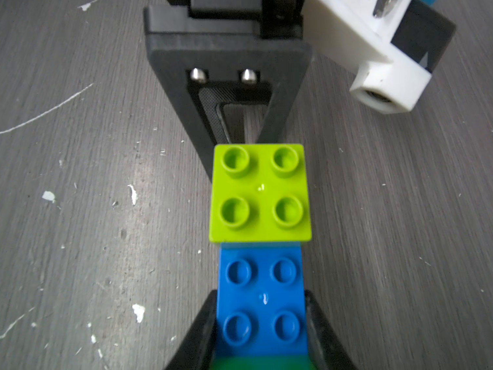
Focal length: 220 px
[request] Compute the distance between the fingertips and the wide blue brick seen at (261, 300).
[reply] About 2.3 cm
